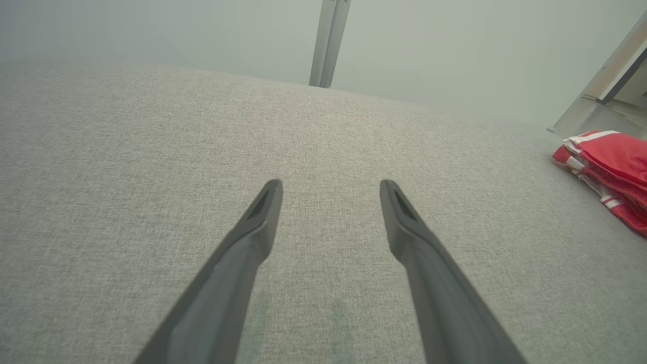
**Please give distance of pixel (147, 53) from pixel (424, 279). (in centimetres) No need to be exact. Format: JSON**
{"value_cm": 81}

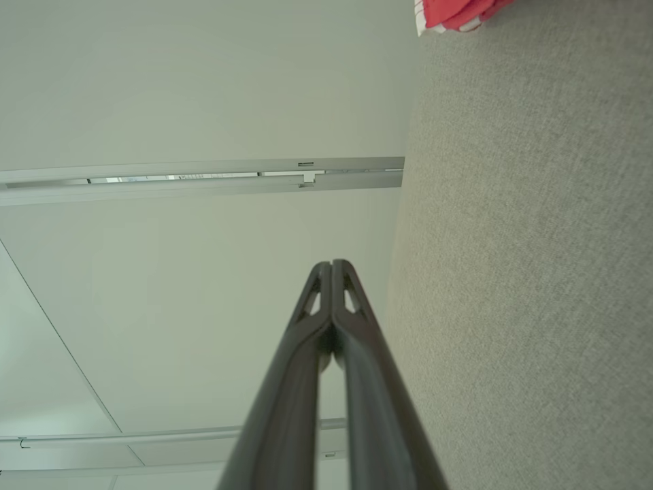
**Please give distance of pixel (82, 86) from pixel (564, 318). (in centimetres) No need to be exact. Format: JSON**
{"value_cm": 77}

